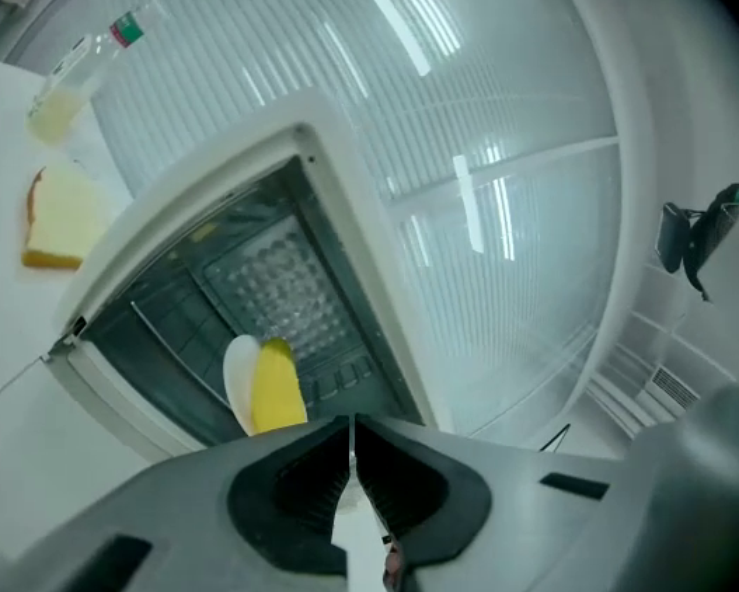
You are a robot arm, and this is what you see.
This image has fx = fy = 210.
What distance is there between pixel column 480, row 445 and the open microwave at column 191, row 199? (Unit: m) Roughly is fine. Roughly 0.17 m
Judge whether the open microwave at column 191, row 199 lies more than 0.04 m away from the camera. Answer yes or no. Yes
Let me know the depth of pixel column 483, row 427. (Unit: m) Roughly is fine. Roughly 0.92 m
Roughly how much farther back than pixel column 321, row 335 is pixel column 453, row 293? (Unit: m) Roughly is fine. Roughly 0.12 m
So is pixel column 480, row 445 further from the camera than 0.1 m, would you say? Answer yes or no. No
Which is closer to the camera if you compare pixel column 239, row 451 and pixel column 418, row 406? Pixel column 239, row 451
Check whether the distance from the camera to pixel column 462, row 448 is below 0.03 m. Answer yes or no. No
